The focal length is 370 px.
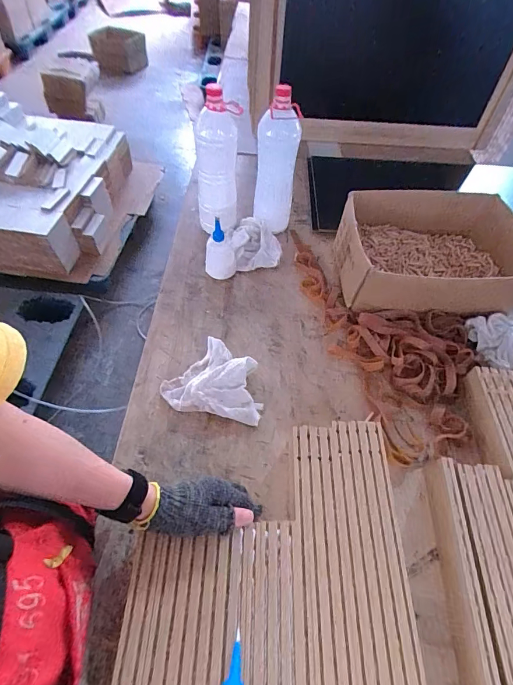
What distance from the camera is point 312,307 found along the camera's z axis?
787mm

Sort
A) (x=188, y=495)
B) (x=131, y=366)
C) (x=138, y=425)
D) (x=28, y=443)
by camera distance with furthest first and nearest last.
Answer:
(x=131, y=366), (x=138, y=425), (x=188, y=495), (x=28, y=443)

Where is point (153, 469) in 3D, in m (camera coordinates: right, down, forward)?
(-0.164, 0.202, 0.583)

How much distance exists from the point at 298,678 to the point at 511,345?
66.5 centimetres

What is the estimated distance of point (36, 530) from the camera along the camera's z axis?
0.376 metres

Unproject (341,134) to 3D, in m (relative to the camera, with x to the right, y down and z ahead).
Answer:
(0.279, -0.678, 1.195)

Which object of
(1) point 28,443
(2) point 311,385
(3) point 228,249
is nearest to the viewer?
(1) point 28,443

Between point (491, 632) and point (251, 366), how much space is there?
1.571ft

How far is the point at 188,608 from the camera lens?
432 mm

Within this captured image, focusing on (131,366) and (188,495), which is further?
(131,366)

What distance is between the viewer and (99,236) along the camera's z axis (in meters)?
1.860

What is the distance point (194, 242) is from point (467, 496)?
756mm

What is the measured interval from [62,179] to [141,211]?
0.407 meters

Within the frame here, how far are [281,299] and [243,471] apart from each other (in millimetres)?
379

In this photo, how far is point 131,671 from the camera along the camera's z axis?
1.297ft

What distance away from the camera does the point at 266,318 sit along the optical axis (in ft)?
2.527

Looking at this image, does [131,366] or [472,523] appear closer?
[472,523]

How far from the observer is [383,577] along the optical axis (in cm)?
46.4

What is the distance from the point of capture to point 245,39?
1.499 metres

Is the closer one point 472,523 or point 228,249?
point 472,523

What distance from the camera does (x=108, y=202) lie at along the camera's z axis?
73.90 inches

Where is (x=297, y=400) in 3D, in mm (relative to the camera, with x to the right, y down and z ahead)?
(74, 107, 673)

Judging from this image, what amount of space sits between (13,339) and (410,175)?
4.006 ft
